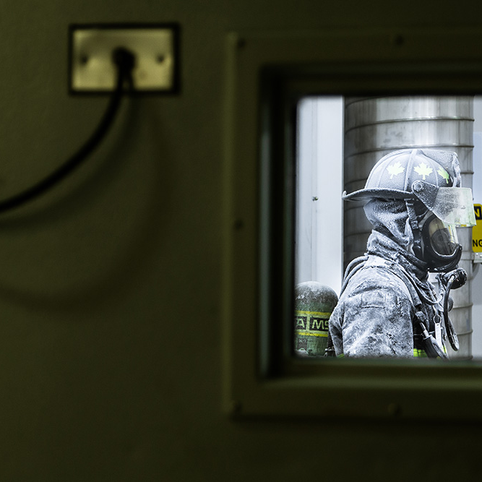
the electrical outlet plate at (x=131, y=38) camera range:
87 centimetres
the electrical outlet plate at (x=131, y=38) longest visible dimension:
12 centimetres
